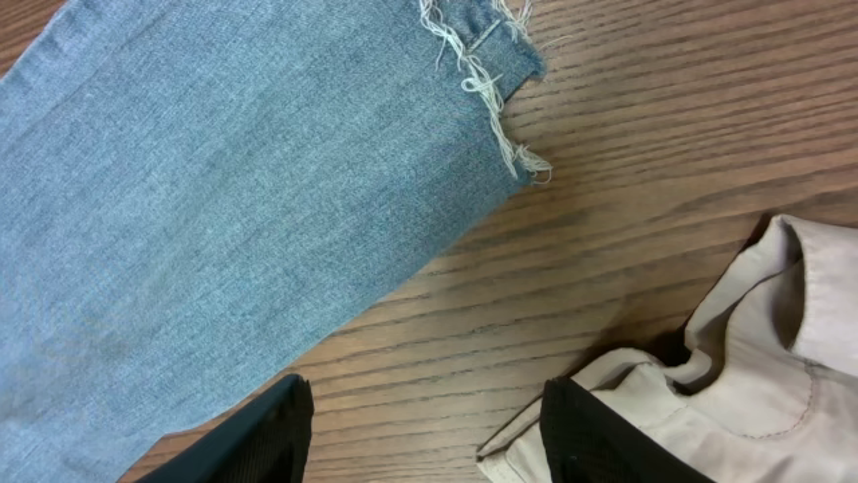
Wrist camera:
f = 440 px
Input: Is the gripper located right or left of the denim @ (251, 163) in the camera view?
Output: right
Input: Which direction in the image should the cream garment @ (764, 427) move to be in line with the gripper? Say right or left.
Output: left
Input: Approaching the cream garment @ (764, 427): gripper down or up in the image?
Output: down
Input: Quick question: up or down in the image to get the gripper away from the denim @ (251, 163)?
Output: down
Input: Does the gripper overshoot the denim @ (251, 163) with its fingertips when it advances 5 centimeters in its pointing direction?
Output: no
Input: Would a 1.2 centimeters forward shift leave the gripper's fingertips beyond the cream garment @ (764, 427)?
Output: no
